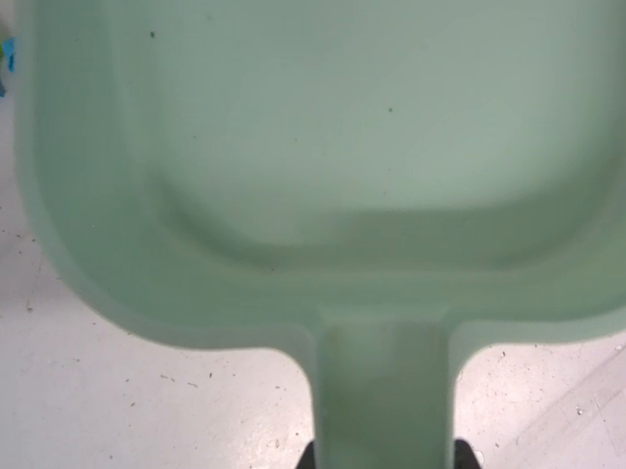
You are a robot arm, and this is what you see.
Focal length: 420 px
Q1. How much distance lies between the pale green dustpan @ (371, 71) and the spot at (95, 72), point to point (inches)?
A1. 2.4 in

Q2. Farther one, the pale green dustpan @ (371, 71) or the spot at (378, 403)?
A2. The pale green dustpan @ (371, 71)

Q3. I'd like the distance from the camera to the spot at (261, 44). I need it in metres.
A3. 0.105 m

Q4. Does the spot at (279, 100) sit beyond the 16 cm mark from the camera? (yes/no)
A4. No

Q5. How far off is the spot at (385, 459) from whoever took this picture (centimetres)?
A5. 7.5 cm

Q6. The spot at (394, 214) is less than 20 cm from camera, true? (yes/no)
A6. Yes

